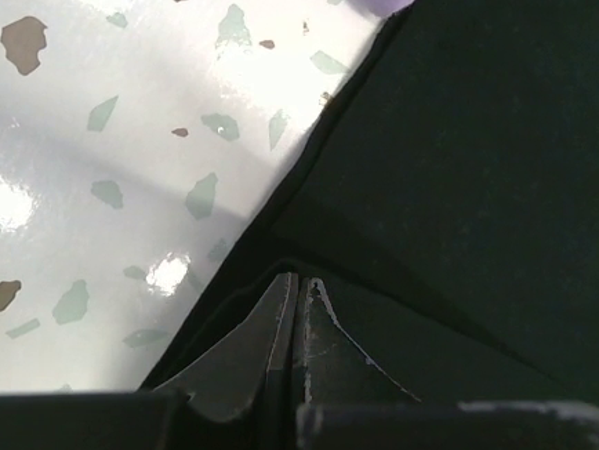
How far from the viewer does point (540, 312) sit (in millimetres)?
249

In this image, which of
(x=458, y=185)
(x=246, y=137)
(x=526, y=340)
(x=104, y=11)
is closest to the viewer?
(x=104, y=11)

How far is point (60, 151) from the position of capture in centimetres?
17.4

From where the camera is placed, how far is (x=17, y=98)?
0.17m

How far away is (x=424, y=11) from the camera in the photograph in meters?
0.19

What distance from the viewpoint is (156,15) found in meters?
0.17

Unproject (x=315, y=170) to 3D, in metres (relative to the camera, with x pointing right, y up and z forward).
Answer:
(0.006, 0.020, 0.199)

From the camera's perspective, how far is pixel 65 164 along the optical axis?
175mm

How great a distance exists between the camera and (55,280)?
0.18m

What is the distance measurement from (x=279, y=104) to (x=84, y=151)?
0.07 metres

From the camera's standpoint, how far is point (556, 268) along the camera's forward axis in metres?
0.24

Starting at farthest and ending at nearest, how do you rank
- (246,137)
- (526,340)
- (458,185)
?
(526,340)
(458,185)
(246,137)

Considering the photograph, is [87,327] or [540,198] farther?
[540,198]

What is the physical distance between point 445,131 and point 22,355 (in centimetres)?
17.3

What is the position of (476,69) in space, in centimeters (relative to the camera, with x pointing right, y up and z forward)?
(7.0, 6.1, 20.4)

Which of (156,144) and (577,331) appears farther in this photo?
(577,331)

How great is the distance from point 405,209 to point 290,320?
116 millimetres

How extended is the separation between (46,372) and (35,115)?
89 mm

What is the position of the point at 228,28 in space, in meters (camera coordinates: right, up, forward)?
(-0.023, 0.065, 0.176)

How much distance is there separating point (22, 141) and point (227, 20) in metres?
0.07

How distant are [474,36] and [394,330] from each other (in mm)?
122

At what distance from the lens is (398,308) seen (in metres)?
0.23

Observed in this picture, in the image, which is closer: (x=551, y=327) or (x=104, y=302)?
(x=104, y=302)
